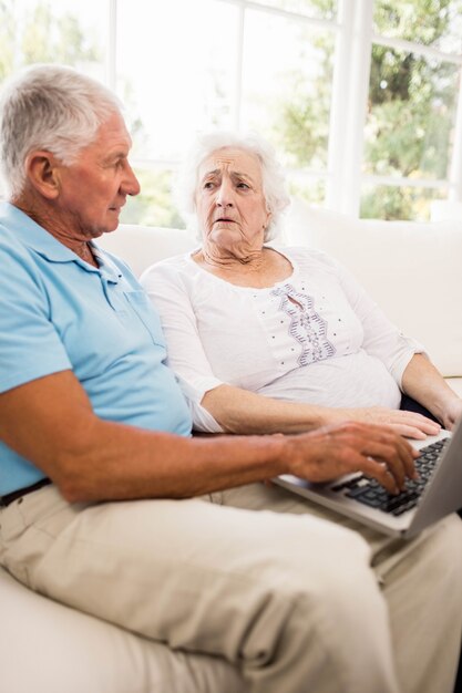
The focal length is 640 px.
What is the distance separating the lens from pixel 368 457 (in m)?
0.96

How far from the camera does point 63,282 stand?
1.08 m

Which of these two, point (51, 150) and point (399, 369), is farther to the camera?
point (399, 369)

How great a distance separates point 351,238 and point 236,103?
1.20m

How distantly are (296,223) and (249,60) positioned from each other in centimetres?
137

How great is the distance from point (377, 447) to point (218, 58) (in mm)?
2467

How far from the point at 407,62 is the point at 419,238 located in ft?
6.06

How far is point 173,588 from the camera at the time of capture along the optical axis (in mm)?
803

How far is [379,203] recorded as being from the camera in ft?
12.1

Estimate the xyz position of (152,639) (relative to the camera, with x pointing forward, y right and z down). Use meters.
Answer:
(0.85, -0.10, 0.39)

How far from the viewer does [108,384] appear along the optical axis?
1108 millimetres

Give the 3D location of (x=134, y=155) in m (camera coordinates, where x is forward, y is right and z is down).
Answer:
(2.71, -0.41, -0.81)

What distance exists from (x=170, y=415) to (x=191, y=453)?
259mm

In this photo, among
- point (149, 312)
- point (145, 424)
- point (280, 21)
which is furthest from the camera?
point (280, 21)

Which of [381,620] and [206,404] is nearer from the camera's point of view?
[381,620]

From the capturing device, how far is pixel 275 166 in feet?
5.79

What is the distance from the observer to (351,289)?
1.74m

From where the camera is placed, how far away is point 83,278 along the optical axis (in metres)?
1.15

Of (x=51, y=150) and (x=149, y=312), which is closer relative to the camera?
(x=51, y=150)

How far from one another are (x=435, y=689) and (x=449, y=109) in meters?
3.59

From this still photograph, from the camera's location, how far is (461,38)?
12.2 feet

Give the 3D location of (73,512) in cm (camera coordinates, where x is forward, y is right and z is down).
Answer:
(96, -24, 25)

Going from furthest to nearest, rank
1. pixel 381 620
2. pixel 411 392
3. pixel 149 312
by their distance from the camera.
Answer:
1. pixel 411 392
2. pixel 149 312
3. pixel 381 620
